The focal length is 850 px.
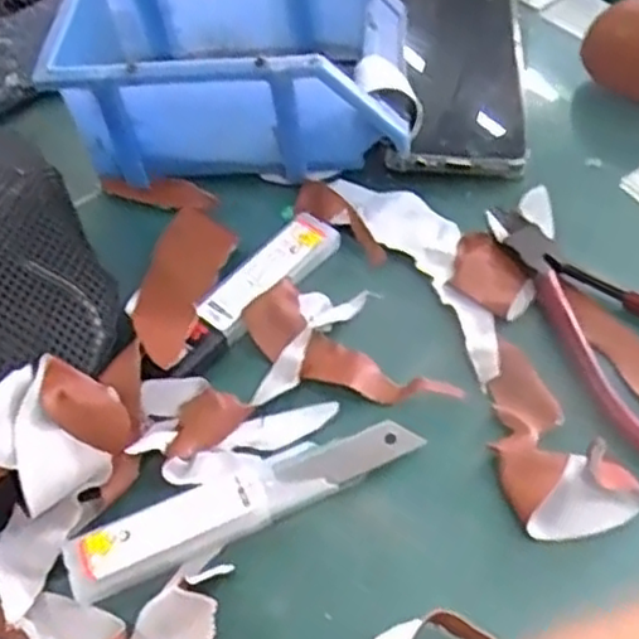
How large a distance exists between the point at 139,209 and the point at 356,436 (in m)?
0.202

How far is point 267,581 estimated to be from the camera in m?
0.332

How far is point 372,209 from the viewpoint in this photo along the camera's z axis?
1.450ft

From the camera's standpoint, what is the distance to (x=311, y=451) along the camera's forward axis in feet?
1.168

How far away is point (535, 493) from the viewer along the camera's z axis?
1.098ft

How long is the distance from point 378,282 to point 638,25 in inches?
8.10

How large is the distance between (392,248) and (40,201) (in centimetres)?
17.2

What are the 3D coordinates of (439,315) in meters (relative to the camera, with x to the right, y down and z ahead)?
(0.056, -0.002, 0.398)

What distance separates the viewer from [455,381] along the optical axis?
374 mm

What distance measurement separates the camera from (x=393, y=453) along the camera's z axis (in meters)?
0.355

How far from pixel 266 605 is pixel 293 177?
0.750 feet

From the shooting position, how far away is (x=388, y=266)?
421 millimetres

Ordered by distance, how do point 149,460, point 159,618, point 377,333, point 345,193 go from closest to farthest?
point 159,618, point 149,460, point 377,333, point 345,193

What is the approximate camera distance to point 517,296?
0.398 m

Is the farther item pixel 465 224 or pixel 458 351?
pixel 465 224

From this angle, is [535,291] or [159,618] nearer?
[159,618]

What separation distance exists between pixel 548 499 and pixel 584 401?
1.97 inches

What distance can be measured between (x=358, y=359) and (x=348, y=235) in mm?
75

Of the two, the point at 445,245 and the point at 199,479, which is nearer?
the point at 199,479

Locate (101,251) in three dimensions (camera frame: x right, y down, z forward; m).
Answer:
(-0.108, -0.034, 0.426)

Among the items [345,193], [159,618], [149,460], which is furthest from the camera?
[345,193]

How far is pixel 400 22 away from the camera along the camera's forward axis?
49.4 cm

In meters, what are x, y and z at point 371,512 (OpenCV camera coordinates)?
(0.021, 0.078, 0.342)
